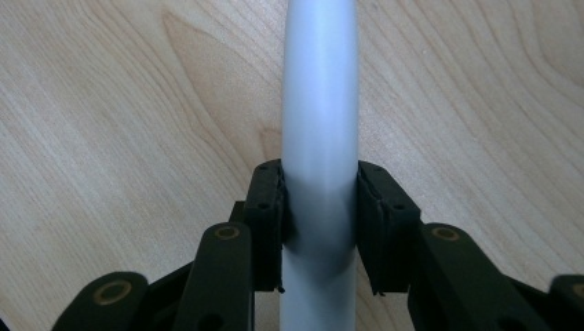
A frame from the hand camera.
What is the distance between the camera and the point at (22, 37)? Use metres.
0.11

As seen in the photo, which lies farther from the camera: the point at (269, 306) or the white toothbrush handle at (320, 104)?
point at (269, 306)

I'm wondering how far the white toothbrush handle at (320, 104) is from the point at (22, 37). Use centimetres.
12

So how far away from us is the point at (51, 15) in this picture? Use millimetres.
112

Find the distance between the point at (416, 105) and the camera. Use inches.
4

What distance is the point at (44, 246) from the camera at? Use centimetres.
12

